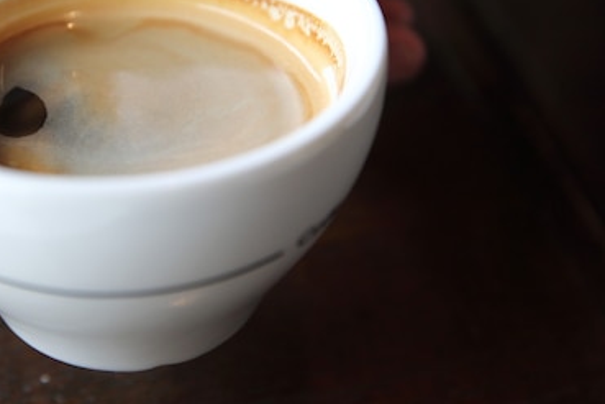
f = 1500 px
Operator: is the camera less than 100 millimetres away from the cup rim
Robot: No
Operator: The white coffee cup at x=118, y=227 vs the coffee in cup at x=122, y=74, which is nearer the lens? Answer in a sentence.
Robot: I'd say the white coffee cup.
Operator: Please compute the straight-line distance between the white coffee cup at x=118, y=227 and the cup rim at x=210, y=169. Give it in mm. Roughly is fine. Tell me briefly.
Robot: About 16 millimetres, straight-line.
Operator: what's the real distance the cup base at x=130, y=345 to the coffee in cup at x=122, y=74
Give it in mm. Roughly is fine. Tell me briefly.
Robot: Straight line: 53 millimetres.
Operator: Tell which is farther away: the surface at x=33, y=247 or the surface at x=18, y=86. Answer in a sentence.
Robot: The surface at x=18, y=86, it's more distant.
Operator: Say which is more distant from the camera: the surface at x=2, y=335 or the surface at x=117, y=299. Tell me briefly.
Robot: The surface at x=2, y=335, I'd say.
Operator: From the camera, how far is the cup base, in mm? Roughly is fine. Tell me briefly.
Robot: 265 millimetres from the camera.
